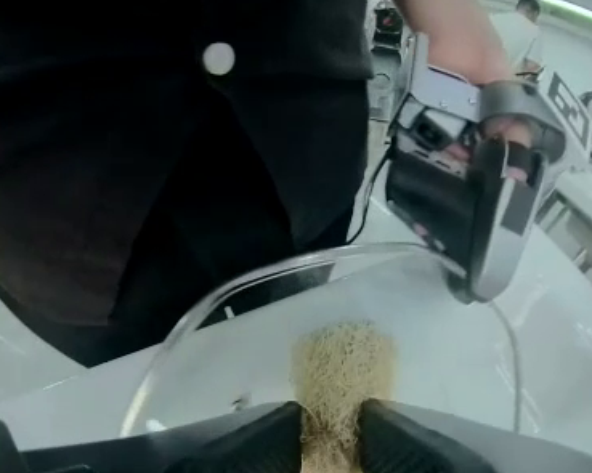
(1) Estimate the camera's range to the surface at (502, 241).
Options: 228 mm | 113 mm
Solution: 113 mm
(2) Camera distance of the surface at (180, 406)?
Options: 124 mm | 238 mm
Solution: 124 mm
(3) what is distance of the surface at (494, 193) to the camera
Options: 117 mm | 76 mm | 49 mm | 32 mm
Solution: 117 mm
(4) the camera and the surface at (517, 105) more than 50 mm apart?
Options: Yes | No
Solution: Yes
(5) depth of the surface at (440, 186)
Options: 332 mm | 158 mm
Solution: 158 mm
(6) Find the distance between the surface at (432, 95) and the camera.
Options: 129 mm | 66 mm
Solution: 129 mm
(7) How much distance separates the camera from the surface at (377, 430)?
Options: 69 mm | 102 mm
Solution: 69 mm
